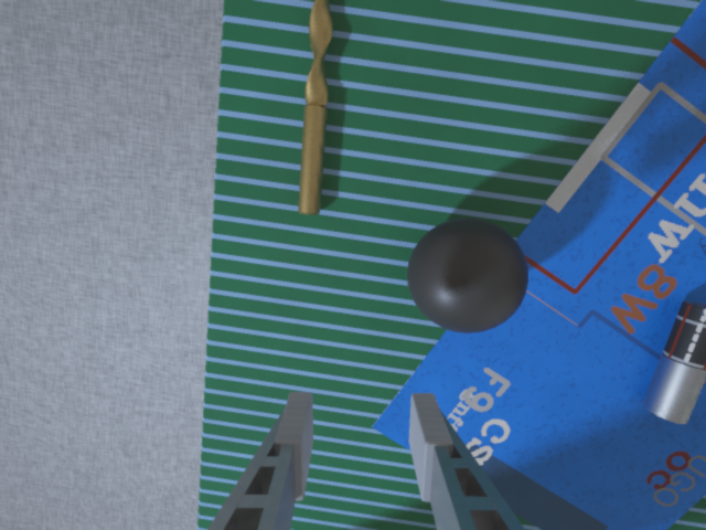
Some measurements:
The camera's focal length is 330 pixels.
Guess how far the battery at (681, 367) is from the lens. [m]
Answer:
Depth: 0.193 metres.
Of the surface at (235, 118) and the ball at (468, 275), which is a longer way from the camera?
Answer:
The surface at (235, 118).
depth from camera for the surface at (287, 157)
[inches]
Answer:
The depth is 7.7 inches.
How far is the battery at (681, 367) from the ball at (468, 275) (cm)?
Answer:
Looks like 15.7 centimetres.
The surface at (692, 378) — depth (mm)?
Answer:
Roughly 191 millimetres from the viewpoint.
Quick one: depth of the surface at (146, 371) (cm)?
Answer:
It's 124.2 centimetres away.
